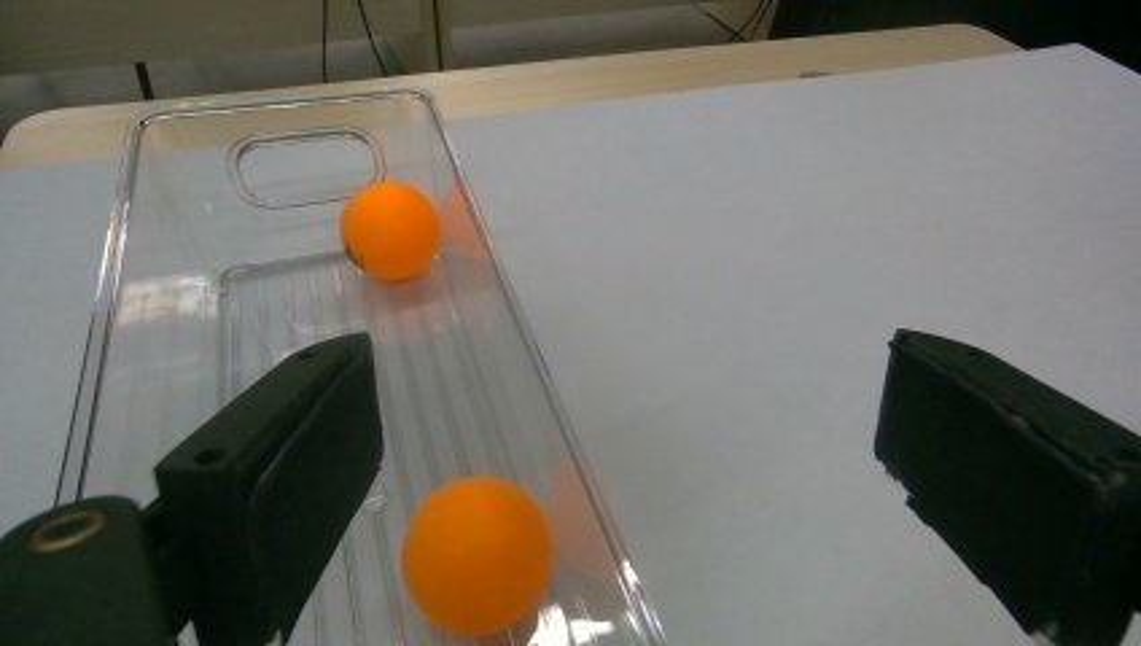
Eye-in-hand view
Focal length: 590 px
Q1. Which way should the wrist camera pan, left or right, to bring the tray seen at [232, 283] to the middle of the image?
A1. left

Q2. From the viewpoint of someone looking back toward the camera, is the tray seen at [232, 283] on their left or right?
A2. right

